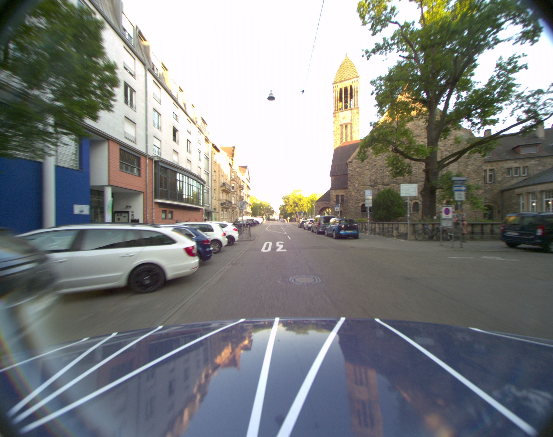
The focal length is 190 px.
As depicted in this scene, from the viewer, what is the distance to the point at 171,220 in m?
22.0

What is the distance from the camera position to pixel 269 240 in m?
15.8

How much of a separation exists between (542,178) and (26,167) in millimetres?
42923

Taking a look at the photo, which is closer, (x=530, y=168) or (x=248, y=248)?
(x=248, y=248)

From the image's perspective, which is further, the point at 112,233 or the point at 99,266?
the point at 112,233

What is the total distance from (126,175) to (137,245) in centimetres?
1509

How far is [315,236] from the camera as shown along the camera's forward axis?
1852cm

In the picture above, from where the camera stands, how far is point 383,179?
29463 mm

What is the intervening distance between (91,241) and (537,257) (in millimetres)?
15024

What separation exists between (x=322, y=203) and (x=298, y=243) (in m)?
46.7

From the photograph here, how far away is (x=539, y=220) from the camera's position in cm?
860

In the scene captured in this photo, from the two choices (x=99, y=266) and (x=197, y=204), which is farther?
(x=197, y=204)

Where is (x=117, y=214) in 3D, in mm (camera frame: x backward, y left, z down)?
(-17558, 14469, -595)

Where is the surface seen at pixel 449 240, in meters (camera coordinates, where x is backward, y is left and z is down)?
(-11.84, -10.50, 1.22)

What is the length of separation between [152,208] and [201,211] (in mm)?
11925

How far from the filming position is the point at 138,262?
3.99 metres

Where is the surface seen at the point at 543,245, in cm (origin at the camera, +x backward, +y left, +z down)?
(-847, -1158, 108)

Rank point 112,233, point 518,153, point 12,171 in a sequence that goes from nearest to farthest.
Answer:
1. point 112,233
2. point 12,171
3. point 518,153

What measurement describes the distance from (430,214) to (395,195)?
1161 cm

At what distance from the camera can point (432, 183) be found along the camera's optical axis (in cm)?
1458

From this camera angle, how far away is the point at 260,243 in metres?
13.8

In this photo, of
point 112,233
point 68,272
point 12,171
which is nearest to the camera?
point 68,272

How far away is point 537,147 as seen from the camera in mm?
24746
